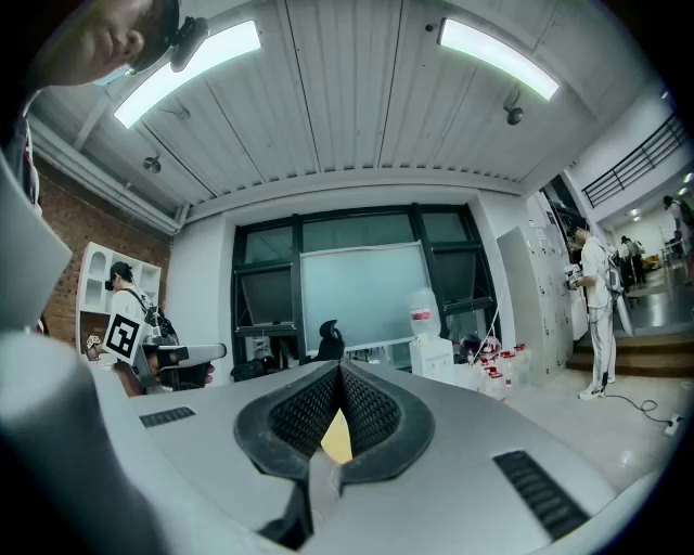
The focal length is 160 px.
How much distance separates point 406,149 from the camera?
1535 millimetres

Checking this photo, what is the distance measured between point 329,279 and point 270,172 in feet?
5.005

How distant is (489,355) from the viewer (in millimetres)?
1463

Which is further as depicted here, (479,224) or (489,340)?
(479,224)

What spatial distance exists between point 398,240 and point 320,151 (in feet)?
4.892

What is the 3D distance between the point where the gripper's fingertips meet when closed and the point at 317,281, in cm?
195.3

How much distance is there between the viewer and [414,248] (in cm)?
207.7

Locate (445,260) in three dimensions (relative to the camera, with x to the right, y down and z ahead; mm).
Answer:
(1393, -278, 2045)

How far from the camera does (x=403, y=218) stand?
226.3cm

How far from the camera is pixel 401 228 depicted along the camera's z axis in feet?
7.332

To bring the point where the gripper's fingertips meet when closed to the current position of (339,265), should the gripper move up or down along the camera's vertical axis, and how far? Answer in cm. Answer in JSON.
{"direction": "up", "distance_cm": 25.3}

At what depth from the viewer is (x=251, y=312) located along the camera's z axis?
2.148m

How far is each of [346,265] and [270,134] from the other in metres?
1.677

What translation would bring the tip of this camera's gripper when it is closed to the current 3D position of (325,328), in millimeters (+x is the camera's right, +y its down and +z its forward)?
(-153, 383, 1346)

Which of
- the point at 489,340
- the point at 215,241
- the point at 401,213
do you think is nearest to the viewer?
the point at 489,340

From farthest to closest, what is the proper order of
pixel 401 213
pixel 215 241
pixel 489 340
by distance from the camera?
pixel 401 213
pixel 215 241
pixel 489 340

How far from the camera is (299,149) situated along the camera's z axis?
1.468m

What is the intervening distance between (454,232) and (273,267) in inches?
105.07

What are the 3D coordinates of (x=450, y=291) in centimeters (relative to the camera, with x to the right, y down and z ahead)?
(150.6, 14.3, 208.2)

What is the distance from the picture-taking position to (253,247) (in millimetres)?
2282

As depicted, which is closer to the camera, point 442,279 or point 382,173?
point 382,173

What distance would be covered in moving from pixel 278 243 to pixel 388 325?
73.95 inches

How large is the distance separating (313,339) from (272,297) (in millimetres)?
805

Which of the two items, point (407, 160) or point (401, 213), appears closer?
point (407, 160)

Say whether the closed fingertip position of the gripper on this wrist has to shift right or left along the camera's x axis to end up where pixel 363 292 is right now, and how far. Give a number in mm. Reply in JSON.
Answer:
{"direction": "right", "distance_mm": 253}

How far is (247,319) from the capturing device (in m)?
2.139

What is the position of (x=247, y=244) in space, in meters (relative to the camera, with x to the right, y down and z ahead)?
(-1.468, -0.561, 2.293)
